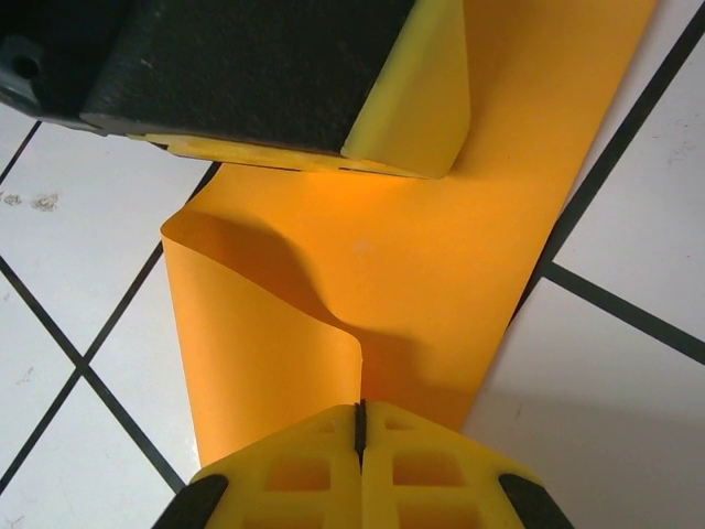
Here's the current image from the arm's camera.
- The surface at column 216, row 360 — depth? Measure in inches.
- Approx. 4.5 inches
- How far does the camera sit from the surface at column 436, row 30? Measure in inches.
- Approx. 2.7 inches
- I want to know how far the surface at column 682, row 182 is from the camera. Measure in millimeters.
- Approx. 91 millimeters
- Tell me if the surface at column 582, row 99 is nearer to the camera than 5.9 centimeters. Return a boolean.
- False
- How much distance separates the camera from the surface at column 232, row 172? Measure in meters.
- Approx. 0.136 meters
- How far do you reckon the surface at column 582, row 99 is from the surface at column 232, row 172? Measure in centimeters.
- Approx. 9.8 centimeters
